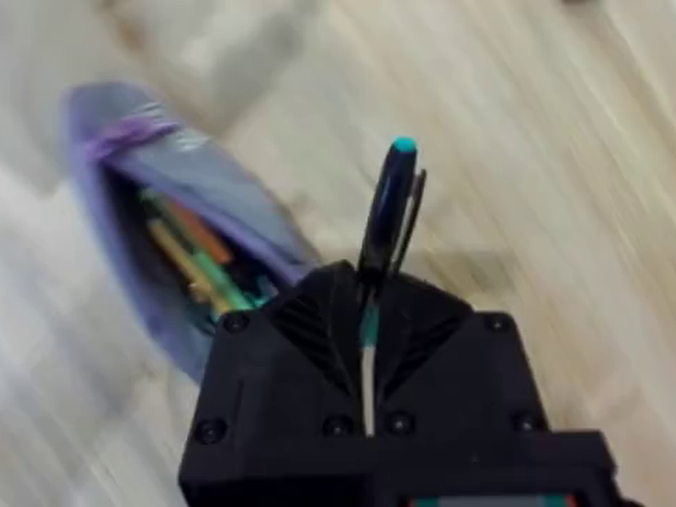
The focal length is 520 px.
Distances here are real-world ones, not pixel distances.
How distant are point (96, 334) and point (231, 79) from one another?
0.21 metres

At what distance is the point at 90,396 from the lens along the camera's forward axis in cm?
37.5

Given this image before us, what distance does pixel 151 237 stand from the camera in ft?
1.08

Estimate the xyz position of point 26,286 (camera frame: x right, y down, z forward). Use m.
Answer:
(-0.218, 0.023, 0.372)

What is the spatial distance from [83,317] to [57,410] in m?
0.07

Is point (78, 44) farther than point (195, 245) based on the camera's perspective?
Yes

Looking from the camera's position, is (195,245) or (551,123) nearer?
(195,245)

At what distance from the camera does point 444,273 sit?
0.39 metres

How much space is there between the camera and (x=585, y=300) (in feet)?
1.28

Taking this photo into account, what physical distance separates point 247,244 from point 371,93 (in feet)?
0.52

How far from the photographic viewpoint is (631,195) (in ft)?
1.28

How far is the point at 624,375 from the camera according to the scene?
1.286 ft

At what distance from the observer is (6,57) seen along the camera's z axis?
368mm

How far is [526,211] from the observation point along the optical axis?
387 mm

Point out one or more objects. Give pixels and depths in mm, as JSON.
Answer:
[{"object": "open bag", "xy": [117, 183], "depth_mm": 297}]

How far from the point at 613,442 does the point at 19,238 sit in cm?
46.4

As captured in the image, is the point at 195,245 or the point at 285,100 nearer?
the point at 195,245

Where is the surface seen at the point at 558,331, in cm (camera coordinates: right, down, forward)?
(16.9, 6.0, 38.9)
